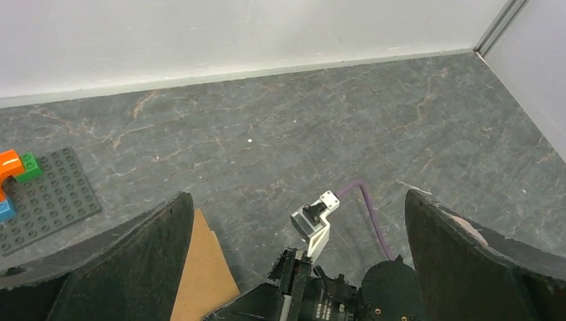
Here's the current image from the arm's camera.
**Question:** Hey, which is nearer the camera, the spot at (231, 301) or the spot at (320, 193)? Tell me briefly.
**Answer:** The spot at (231, 301) is nearer the lens.

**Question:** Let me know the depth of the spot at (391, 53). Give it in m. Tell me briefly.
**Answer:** Estimated at 0.840 meters.

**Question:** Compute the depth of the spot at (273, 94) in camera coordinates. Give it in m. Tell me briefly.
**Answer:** Roughly 0.725 meters from the viewpoint.

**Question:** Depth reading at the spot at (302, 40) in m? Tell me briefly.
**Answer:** It's about 0.741 meters away.

